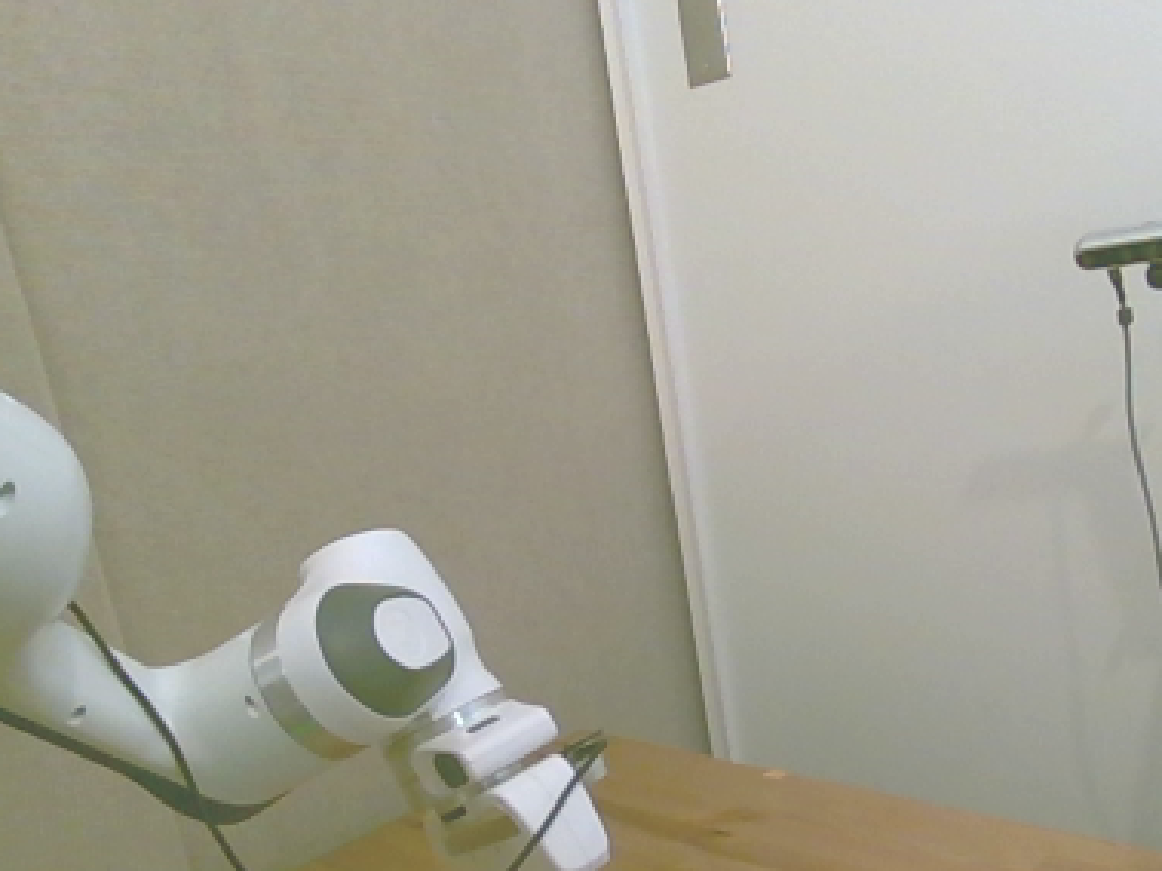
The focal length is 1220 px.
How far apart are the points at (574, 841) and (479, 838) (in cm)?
10.9
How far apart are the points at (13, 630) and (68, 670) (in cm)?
10.6
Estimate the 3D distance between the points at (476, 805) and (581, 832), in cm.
7.1
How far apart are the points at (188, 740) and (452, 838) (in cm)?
20.5
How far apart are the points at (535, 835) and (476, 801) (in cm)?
5.2
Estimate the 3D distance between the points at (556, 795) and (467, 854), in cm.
13.3
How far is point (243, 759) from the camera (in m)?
0.685
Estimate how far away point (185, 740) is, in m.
0.684
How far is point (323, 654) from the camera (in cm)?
66.2
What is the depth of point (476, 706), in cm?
76.8
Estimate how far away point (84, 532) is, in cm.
53.3
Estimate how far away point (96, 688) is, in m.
0.641
